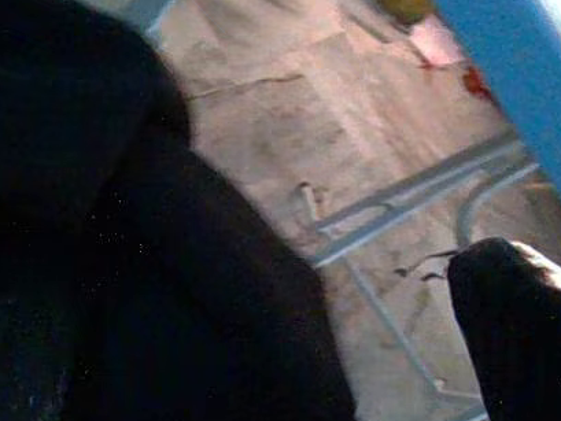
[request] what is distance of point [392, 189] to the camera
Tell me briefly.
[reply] Point [392, 189] has a depth from the camera of 0.815 metres.
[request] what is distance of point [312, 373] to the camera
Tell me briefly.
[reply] Point [312, 373] has a depth from the camera of 0.087 metres.
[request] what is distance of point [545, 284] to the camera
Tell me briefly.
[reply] Point [545, 284] has a depth from the camera of 0.078 metres.
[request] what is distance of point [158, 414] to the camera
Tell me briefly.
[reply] Point [158, 414] has a depth from the camera of 0.084 metres.
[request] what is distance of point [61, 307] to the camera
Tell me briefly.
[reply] Point [61, 307] has a depth from the camera of 0.080 metres.
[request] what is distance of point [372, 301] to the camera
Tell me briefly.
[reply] Point [372, 301] has a depth from the camera of 0.948 metres.
